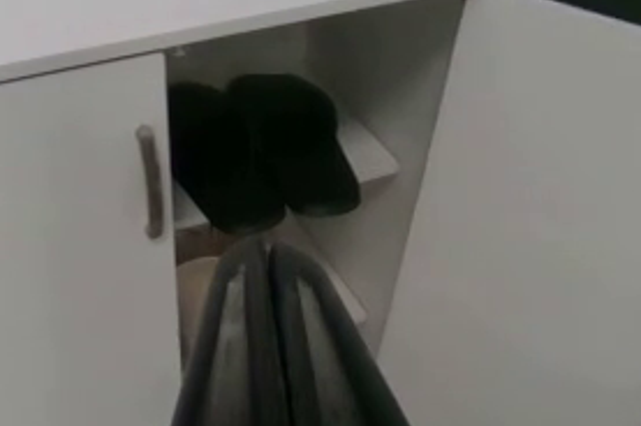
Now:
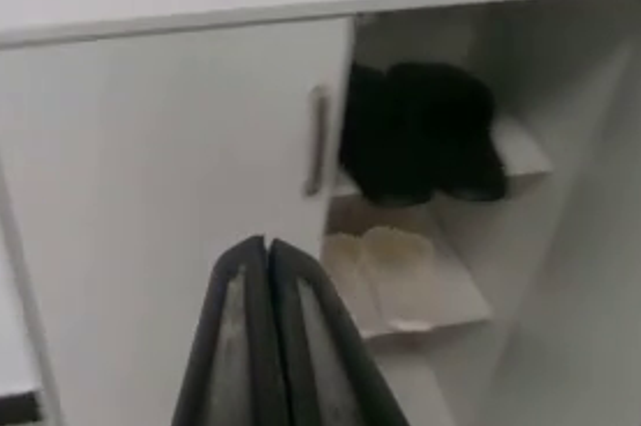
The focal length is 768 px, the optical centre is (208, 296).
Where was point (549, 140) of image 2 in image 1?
[392, 140]
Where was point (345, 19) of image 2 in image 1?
[159, 54]
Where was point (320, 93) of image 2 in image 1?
[144, 134]
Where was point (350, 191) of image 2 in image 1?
[197, 221]
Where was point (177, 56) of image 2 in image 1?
out of view
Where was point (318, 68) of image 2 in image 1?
[139, 108]
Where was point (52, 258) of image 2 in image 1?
out of view
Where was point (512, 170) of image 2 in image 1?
[363, 176]
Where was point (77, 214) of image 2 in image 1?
out of view
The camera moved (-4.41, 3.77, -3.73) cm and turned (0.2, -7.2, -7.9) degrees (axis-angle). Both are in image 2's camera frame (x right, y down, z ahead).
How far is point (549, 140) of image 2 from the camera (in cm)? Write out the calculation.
Match in image 1: (392, 140)
Lens distortion: small
With the camera's turn undone = (392, 140) rotated by (-0.2, 7.2, 7.9) degrees = (518, 171)
Parallax in x = 518 - 549 = -31 px
Pixels from centre = 518 - 208 = 310 px
Depth = (focal length × move right - pixels from centre × move ahead) / parallax = (768 × (-4.41) - 310 × (-3.73)) / (-31) = (-3386.88 - (-1156.3)) / (-31) = -2230.58 / (-31) = 72.0 cm
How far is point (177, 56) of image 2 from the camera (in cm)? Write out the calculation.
Match in image 1: out of view, so can't triangulate
Depth ≈ 49.3 cm
